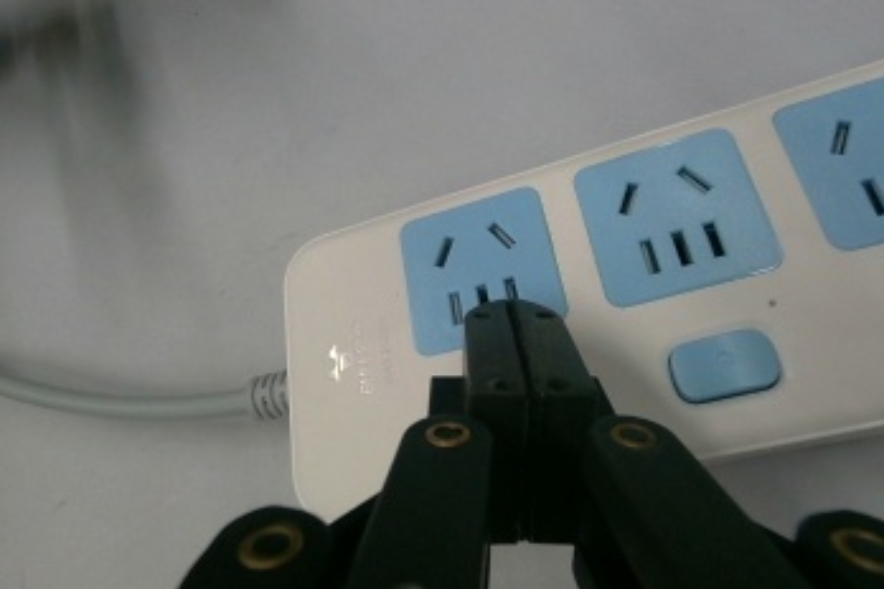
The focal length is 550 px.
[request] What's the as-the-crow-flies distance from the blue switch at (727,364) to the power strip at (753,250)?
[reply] Approx. 2.4 centimetres
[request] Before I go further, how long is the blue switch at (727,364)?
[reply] Approx. 1.8 centimetres
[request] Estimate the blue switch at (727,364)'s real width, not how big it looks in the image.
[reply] Approx. 1.1 centimetres
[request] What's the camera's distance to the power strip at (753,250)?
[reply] Approx. 10.8 centimetres
